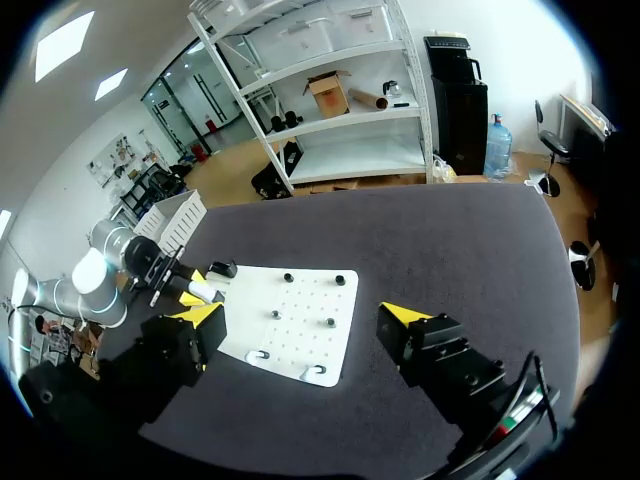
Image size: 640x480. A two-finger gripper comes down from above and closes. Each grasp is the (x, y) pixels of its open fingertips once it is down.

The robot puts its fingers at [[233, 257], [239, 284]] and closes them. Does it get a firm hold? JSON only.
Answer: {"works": true}

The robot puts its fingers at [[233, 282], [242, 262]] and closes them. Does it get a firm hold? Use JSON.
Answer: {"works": true}

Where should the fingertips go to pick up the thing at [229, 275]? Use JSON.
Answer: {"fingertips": [[225, 285], [228, 260]]}

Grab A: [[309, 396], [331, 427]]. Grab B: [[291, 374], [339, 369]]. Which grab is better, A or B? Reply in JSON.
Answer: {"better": "B", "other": "misses"}

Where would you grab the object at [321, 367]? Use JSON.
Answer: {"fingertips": [[308, 360], [322, 383]]}

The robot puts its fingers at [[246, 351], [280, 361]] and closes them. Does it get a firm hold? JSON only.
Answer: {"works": true}

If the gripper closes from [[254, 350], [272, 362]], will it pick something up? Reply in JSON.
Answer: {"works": true}

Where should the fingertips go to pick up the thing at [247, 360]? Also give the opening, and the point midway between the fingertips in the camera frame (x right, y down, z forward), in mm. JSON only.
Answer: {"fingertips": [[253, 373], [270, 343]], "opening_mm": 51, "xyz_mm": [-60, 164, 237]}

